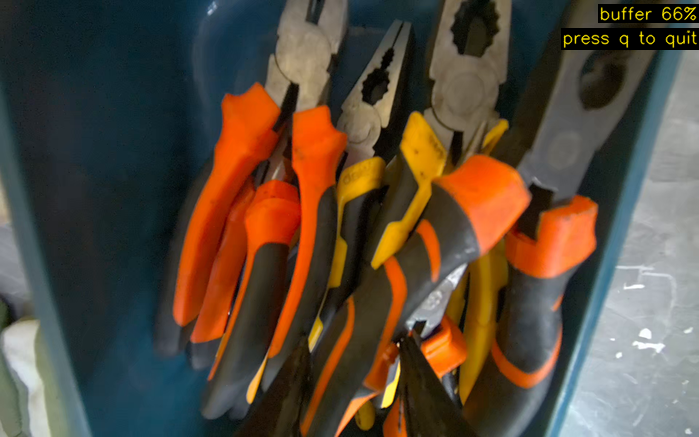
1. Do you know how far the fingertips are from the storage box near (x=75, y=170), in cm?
~10.3 centimeters
